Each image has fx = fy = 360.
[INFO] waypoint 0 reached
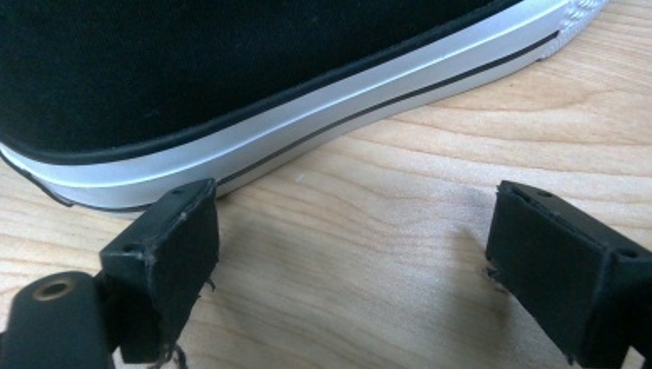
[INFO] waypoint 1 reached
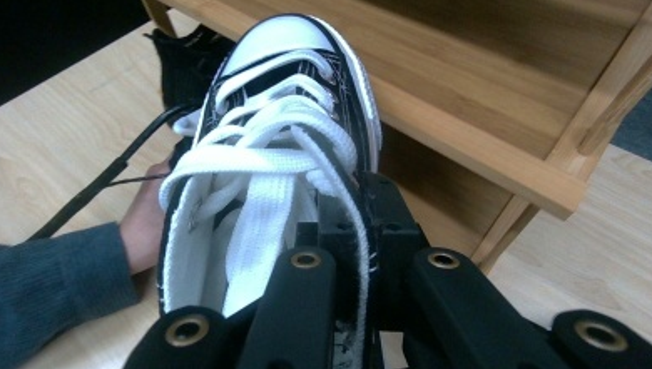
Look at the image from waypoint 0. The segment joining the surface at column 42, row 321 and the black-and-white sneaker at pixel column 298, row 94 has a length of 0.069 metres.
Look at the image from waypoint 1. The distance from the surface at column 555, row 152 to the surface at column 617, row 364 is 0.160 metres.
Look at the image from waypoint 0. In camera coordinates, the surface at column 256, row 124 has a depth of 0.092 metres.
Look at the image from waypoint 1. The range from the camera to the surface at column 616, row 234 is 0.361 metres.
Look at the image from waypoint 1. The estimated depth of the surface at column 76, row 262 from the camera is 0.283 metres.
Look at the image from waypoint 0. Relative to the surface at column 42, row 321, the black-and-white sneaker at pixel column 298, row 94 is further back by 0.045 metres.
